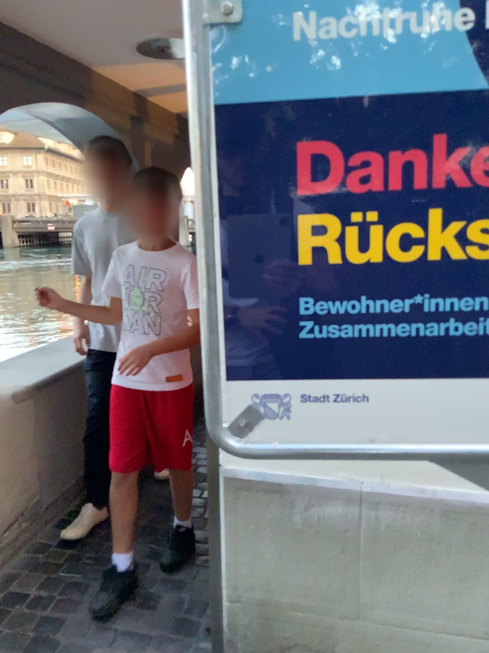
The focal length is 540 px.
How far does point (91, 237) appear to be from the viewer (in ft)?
8.23

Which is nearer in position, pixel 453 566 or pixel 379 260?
pixel 379 260

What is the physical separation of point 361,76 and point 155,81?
2.59 meters

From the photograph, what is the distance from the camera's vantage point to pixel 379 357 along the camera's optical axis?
30.9 inches

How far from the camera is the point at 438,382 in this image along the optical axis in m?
0.78

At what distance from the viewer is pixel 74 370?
2684 mm

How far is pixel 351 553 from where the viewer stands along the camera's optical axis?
1.42 metres

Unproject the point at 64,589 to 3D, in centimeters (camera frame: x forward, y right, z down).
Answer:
(205, -68, 103)

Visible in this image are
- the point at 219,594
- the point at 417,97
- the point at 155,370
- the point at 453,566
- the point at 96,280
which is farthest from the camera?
the point at 96,280

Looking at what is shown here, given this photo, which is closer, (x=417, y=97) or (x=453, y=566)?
(x=417, y=97)

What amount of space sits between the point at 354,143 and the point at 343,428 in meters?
0.41

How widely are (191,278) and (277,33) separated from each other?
4.43 feet

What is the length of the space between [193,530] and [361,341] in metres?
1.64

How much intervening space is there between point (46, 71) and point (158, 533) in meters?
2.12

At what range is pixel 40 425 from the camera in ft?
8.00

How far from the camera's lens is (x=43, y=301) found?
198cm

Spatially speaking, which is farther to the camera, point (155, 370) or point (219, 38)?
point (155, 370)

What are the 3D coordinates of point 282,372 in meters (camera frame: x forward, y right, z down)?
(0.80, 0.06, 0.08)

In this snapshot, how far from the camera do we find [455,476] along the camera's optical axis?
1.23 meters

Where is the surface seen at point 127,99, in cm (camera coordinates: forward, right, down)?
(328, -71, -134)

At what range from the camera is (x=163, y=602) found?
1966mm

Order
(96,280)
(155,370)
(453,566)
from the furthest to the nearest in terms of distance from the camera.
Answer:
(96,280)
(155,370)
(453,566)

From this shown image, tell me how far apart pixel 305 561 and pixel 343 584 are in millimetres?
116
